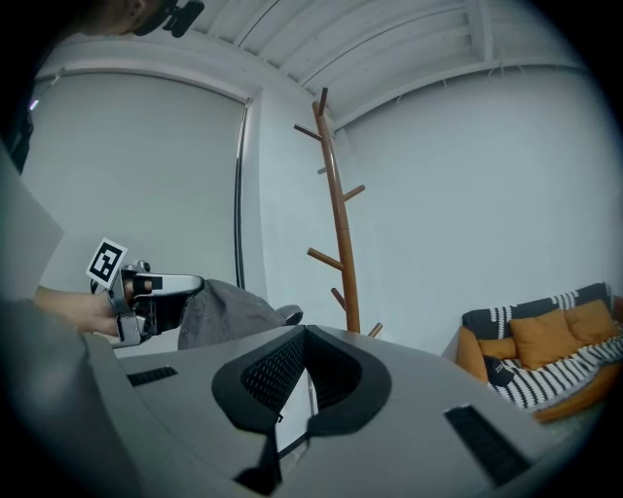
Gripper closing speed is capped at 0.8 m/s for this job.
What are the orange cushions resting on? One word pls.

Sofa

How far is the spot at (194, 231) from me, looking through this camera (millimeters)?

595 mm

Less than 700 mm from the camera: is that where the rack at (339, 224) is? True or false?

true

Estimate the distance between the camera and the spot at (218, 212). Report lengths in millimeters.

688 mm

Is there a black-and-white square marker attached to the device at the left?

Yes, there's a black-and-white square marker on it.

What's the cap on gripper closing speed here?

It's capped at 0.8 m/s.

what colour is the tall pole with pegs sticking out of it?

It's brown.

